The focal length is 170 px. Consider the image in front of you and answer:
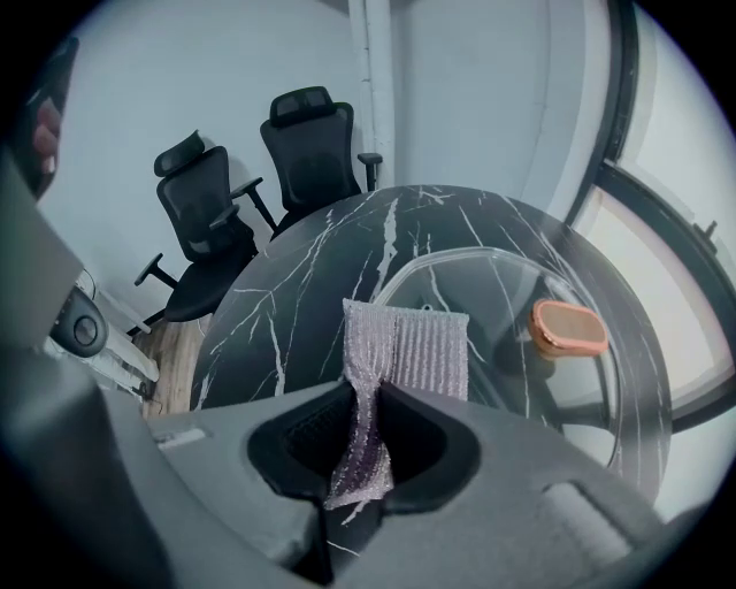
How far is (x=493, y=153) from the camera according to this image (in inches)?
15.71

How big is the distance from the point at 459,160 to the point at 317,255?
707 mm

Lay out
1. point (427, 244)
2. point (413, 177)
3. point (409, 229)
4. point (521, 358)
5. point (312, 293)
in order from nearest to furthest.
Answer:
point (521, 358) < point (312, 293) < point (427, 244) < point (409, 229) < point (413, 177)

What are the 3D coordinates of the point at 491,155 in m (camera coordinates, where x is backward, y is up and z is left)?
(-0.412, 0.469, -0.407)

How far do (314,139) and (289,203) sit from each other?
16.04 inches

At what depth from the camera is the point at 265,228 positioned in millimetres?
1049

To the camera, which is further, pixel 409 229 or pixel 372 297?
pixel 409 229

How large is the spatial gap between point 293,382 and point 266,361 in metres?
0.039

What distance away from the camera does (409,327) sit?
11.4 centimetres

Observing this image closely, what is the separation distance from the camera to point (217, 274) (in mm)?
686

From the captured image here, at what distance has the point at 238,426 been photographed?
0.143 ft

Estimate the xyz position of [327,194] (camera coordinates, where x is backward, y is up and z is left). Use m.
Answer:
(-0.963, 0.623, 0.263)

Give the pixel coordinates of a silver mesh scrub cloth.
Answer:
(409, 343)

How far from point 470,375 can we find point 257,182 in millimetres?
1005

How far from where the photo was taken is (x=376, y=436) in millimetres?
93

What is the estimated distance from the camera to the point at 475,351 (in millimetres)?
139

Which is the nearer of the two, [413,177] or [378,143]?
[378,143]

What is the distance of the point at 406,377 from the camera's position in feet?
0.350
